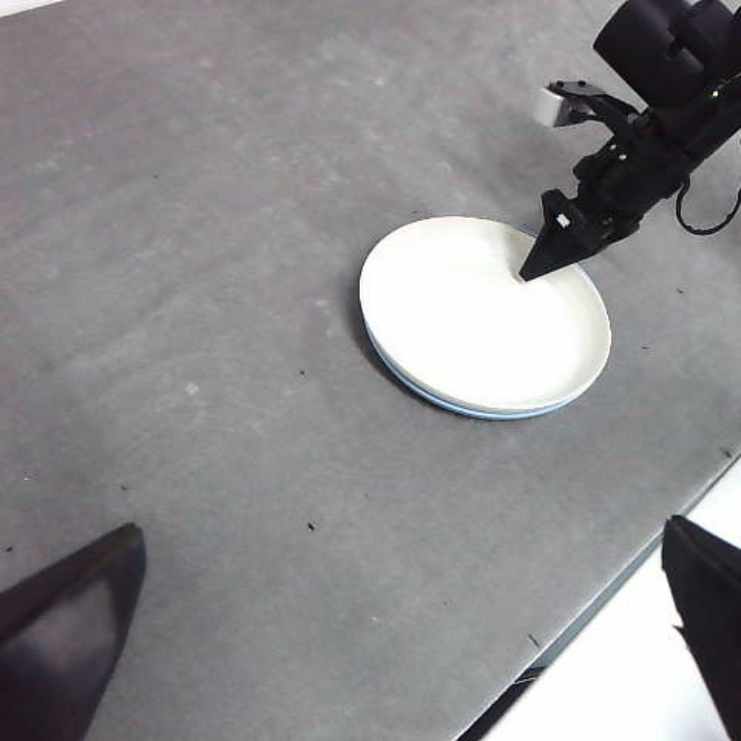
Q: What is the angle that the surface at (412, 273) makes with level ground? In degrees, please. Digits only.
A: 15
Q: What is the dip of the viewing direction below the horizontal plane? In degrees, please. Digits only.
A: 56
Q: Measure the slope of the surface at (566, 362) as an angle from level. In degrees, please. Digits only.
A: 9
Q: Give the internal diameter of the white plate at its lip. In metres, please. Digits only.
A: 0.185
